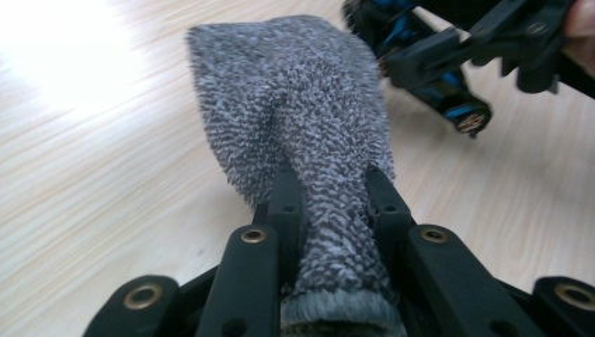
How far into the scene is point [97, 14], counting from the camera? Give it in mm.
around 271 millimetres
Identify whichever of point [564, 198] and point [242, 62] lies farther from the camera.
point [564, 198]
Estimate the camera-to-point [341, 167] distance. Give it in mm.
around 93 millimetres
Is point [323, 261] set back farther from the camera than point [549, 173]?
no
